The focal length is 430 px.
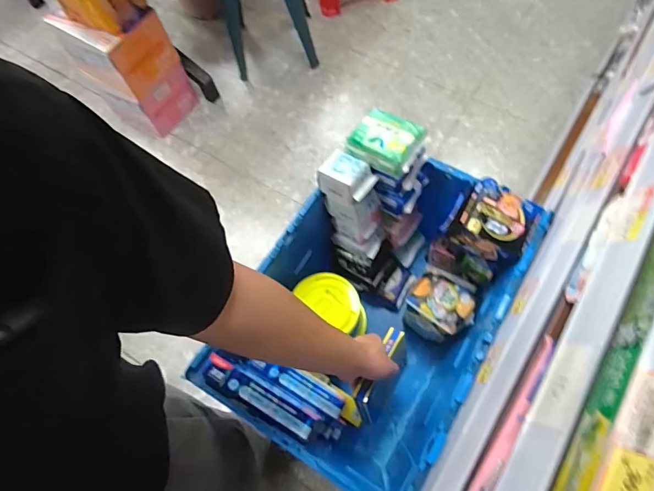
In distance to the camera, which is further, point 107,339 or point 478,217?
point 478,217

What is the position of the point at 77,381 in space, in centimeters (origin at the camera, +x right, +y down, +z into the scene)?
(-29.7, 16.3, 53.4)

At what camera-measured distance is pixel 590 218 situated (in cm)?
54.7

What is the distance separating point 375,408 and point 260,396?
24.6 centimetres

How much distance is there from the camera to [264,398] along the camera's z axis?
0.695m

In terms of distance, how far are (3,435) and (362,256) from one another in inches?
25.37

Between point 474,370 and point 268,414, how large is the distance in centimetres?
33.6

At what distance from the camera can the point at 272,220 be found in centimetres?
174.4

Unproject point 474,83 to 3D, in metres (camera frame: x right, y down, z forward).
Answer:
(0.705, -0.769, 1.989)

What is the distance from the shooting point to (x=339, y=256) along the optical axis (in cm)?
98.4

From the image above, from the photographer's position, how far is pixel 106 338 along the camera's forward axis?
1.862 ft

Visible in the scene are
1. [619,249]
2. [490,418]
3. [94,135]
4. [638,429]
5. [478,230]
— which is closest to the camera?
[638,429]

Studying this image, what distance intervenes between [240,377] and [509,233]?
20.48 inches

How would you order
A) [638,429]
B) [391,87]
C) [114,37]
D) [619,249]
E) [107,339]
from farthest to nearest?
[391,87]
[114,37]
[107,339]
[619,249]
[638,429]

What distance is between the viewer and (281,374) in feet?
2.671

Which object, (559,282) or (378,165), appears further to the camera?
(378,165)

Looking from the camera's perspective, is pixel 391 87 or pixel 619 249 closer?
pixel 619 249

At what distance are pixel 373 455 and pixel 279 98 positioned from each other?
1.575m

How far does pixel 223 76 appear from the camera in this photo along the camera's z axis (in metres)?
2.009

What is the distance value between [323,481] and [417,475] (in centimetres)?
80.2

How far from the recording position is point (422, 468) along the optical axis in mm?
623

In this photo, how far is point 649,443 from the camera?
0.175 m

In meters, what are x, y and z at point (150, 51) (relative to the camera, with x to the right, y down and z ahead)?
(-0.666, -0.740, 1.679)
